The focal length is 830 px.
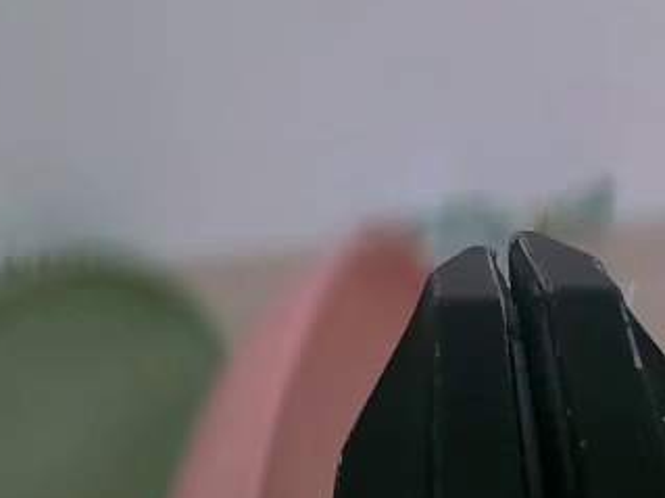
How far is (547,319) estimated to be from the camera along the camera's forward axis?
72 millimetres

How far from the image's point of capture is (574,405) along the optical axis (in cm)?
6.3

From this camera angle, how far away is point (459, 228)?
59.7 cm

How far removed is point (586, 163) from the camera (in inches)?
24.29

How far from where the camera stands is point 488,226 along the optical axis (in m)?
0.58

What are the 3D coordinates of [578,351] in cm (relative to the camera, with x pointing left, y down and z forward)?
(-2.1, 0.9, 6.8)

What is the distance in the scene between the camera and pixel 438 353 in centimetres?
7.1

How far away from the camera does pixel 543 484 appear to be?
65 millimetres

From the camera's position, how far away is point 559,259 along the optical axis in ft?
0.27

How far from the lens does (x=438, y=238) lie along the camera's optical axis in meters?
0.60
